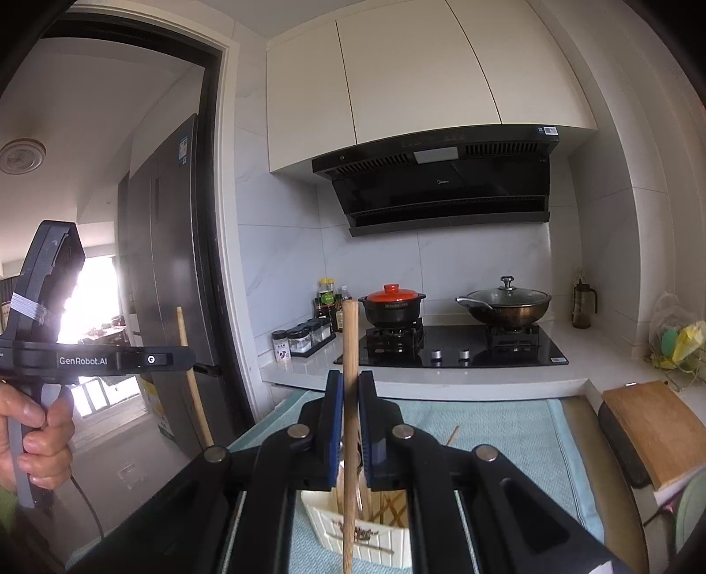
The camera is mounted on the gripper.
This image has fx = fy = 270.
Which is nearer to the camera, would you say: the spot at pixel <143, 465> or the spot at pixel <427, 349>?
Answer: spot at pixel <427, 349>
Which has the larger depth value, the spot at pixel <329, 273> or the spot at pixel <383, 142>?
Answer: spot at pixel <329, 273>
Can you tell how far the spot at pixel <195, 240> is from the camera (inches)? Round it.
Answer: 34
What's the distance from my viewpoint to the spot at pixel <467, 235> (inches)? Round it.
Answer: 43
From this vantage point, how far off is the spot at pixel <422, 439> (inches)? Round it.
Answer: 3
